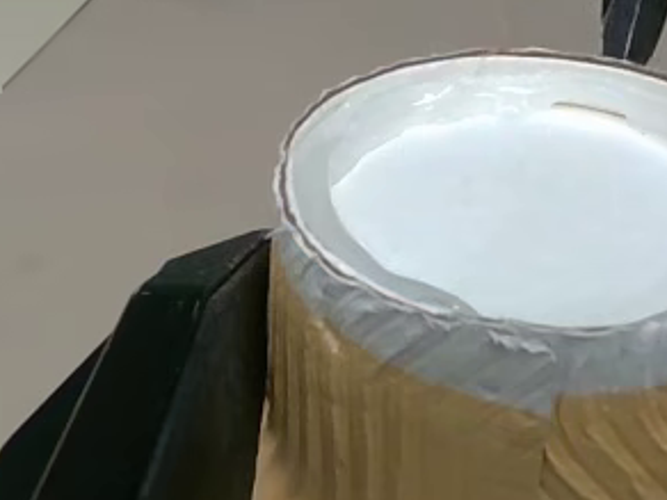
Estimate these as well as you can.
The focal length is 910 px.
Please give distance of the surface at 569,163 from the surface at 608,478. 0.040 meters
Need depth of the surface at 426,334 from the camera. 0.073 meters
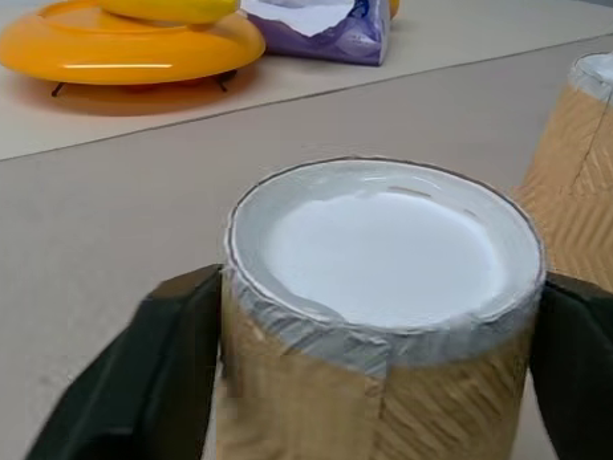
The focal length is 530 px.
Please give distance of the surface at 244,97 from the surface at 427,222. 0.305 meters
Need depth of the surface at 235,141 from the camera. 0.320 meters
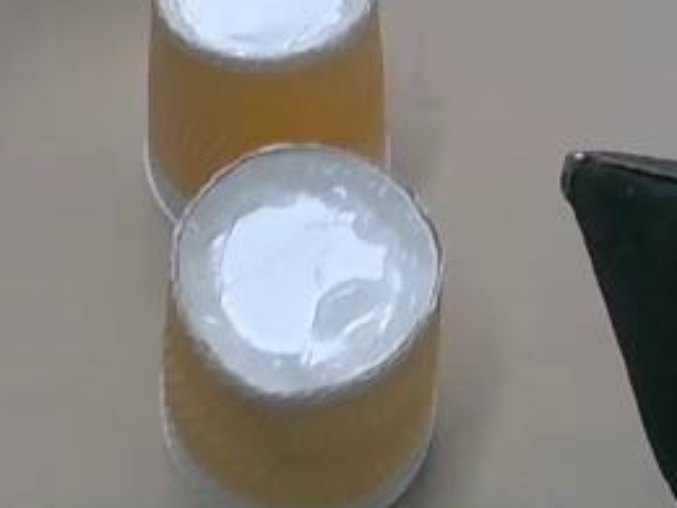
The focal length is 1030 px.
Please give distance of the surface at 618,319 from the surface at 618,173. 0.013 meters
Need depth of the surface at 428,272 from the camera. 0.206 meters
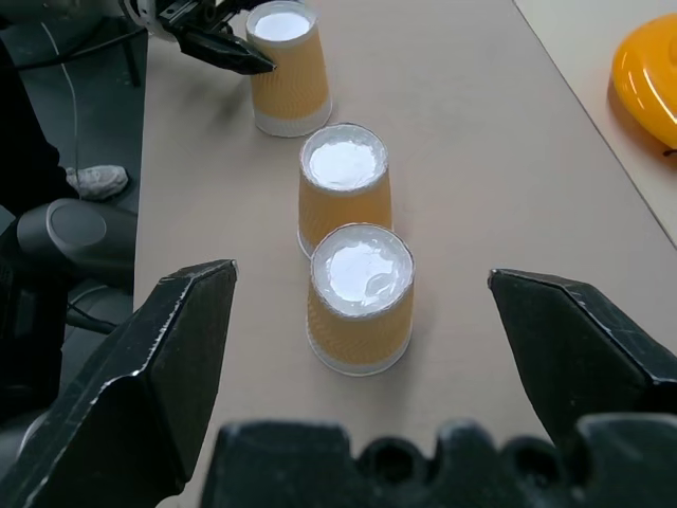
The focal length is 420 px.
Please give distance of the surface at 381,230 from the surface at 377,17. 0.347 meters
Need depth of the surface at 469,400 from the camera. 0.260 meters
